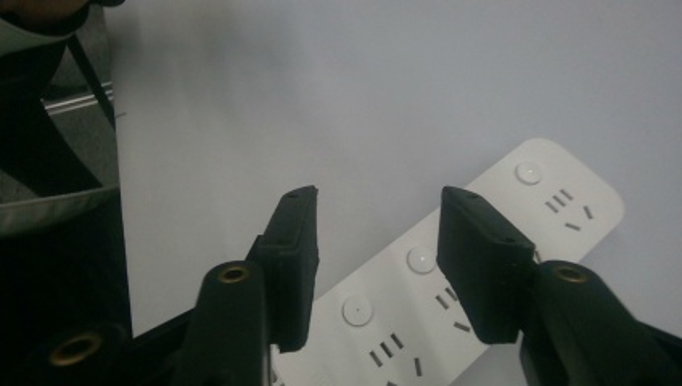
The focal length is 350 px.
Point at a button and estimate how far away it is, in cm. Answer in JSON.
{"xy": [359, 311], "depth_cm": 17.1}
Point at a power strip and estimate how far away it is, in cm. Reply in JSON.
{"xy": [391, 338], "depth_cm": 16.7}
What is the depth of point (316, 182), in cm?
24.2
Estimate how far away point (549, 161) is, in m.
0.210
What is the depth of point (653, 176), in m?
0.241
